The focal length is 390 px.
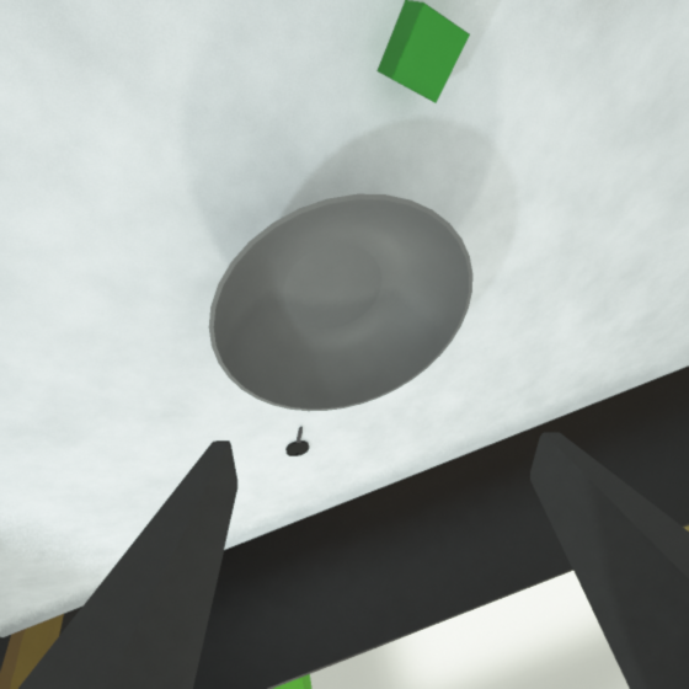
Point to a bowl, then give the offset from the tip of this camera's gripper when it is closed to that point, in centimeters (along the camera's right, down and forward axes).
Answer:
[341,302], offset (-1.5, -7.0, 20.2)

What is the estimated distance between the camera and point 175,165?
224mm

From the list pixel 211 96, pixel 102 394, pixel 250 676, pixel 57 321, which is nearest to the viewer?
pixel 211 96

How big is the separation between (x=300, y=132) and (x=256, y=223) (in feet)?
0.208

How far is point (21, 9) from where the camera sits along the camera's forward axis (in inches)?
6.62

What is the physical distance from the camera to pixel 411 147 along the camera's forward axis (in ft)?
0.829

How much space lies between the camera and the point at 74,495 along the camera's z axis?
1.329 ft

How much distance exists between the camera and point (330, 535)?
68.3 centimetres

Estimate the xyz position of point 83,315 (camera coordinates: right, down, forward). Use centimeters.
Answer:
(-18.4, -2.0, 27.2)

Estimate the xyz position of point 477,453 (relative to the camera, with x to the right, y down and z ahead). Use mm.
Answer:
(245, 200, 708)

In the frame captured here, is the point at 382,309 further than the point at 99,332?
Yes

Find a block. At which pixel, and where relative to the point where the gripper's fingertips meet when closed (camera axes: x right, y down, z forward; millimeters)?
[422, 49], offset (27, -184, 78)

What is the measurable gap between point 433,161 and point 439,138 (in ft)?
0.048

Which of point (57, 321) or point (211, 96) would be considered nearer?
point (211, 96)

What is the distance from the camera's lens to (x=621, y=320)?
1.489 feet

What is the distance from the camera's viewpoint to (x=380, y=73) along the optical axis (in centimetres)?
21.3

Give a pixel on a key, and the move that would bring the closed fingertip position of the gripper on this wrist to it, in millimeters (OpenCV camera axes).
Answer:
[298,446], offset (-66, 83, 329)

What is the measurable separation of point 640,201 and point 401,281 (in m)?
0.224

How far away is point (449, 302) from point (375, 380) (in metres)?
0.096

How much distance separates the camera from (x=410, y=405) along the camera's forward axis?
0.457 m
